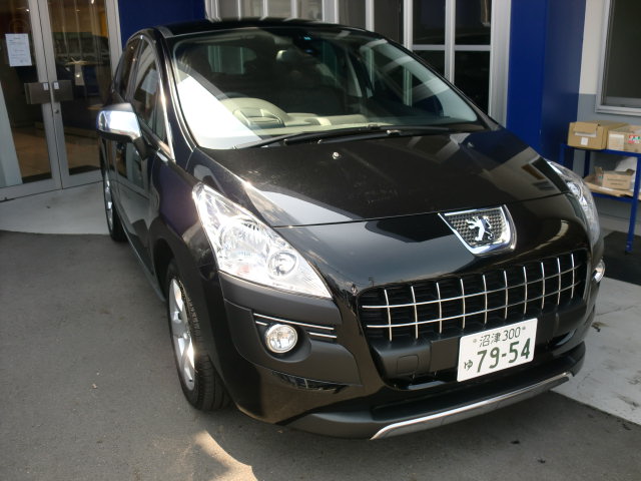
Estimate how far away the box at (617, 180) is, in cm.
464.7
